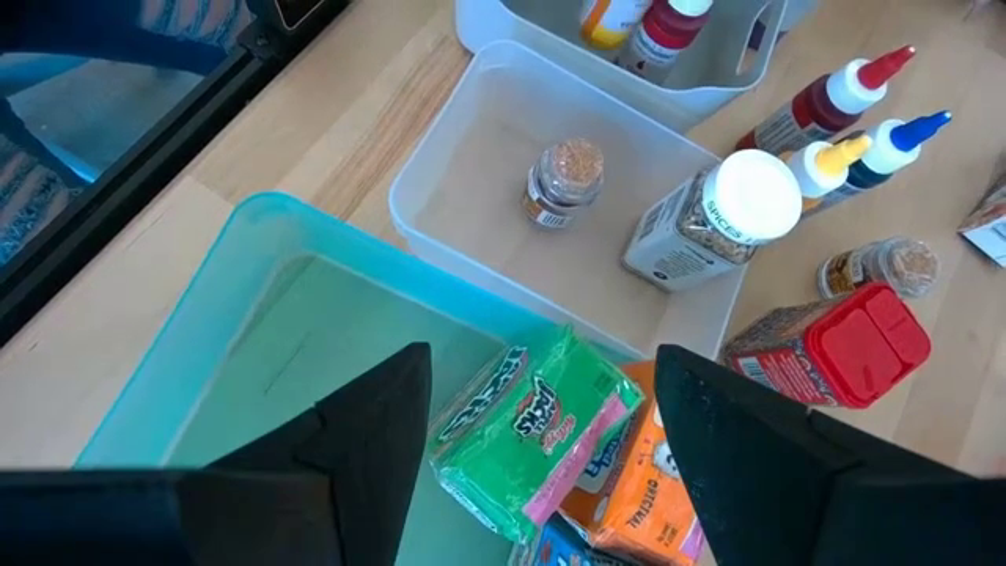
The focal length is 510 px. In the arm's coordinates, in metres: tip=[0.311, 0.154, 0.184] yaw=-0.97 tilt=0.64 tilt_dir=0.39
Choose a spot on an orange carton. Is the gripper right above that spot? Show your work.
Orange carton: pixel (626, 503)
Spot straight below the gripper: (484, 391)
Offset right in the picture ≈ 0.047 m
Offset up in the picture ≈ -0.039 m
Picture right, in the arm's axes = (cos(yaw), sin(yaw)) = (cos(-0.97), sin(-0.97)) = (0.565, -0.825)
Picture up, in the arm's axes = (-sin(yaw), cos(yaw)) = (0.825, 0.565)
Move = offset right * picture right + offset up * picture up = 0.047 * (0.565, -0.825) + (-0.039) * (0.825, 0.565) = (-0.006, -0.061) m
Target = tip + move = (0.311, 0.154) + (-0.006, -0.061) = (0.305, 0.093) m
Length of the move = sqrt((-0.006)^2 + (-0.061)^2) = 0.061 m
Lined up (within 0.02 m)? 0.061 >= 0.02, so no
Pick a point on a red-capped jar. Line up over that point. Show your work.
Red-capped jar: pixel (665, 30)
Spot straight below the gripper: (484, 391)
Offset right in the picture ≈ 0.102 m
Offset up in the picture ≈ 0.202 m
Picture right, in the arm's axes = (cos(yaw), sin(yaw)) = (cos(-0.97), sin(-0.97)) = (0.565, -0.825)
Picture up, in the arm's axes = (-sin(yaw), cos(yaw)) = (0.825, 0.565)
Move = offset right * picture right + offset up * picture up = 0.102 * (0.565, -0.825) + 0.202 * (0.825, 0.565) = (0.224, 0.030) m
Target = tip + move = (0.311, 0.154) + (0.224, 0.030) = (0.535, 0.184) m
Length of the move = sqrt(0.224^2 + 0.030^2) = 0.226 m
Lined up to begin with (within 0.02 m)? 0.226 >= 0.02, so no
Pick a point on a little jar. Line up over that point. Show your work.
Little jar: pixel (568, 172)
Spot straight below the gripper: (484, 391)
Offset right in the picture ≈ 0.048 m
Offset up in the picture ≈ 0.118 m
Picture right, in the arm's axes = (cos(yaw), sin(yaw)) = (cos(-0.97), sin(-0.97)) = (0.565, -0.825)
Picture up, in the arm's axes = (-sin(yaw), cos(yaw)) = (0.825, 0.565)
Move = offset right * picture right + offset up * picture up = 0.048 * (0.565, -0.825) + 0.118 * (0.825, 0.565) = (0.124, 0.027) m
Target = tip + move = (0.311, 0.154) + (0.124, 0.027) = (0.435, 0.181) m
Length of the move = sqrt(0.124^2 + 0.027^2) = 0.127 m
Lined up to begin with (within 0.02 m)? 0.127 >= 0.02, so no
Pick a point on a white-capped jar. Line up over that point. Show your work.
White-capped jar: pixel (731, 209)
Spot straight below the gripper: (484, 391)
Offset right in the picture ≈ 0.111 m
Offset up in the picture ≈ 0.083 m
Picture right, in the arm's axes = (cos(yaw), sin(yaw)) = (cos(-0.97), sin(-0.97)) = (0.565, -0.825)
Picture up, in the arm's axes = (-sin(yaw), cos(yaw)) = (0.825, 0.565)
Move = offset right * picture right + offset up * picture up = 0.111 * (0.565, -0.825) + 0.083 * (0.825, 0.565) = (0.131, -0.045) m
Target = tip + move = (0.311, 0.154) + (0.131, -0.045) = (0.442, 0.109) m
Length of the move = sqrt(0.131^2 + (-0.045)^2) = 0.139 m
Lined up to begin with (within 0.02 m)? 0.139 >= 0.02, so no
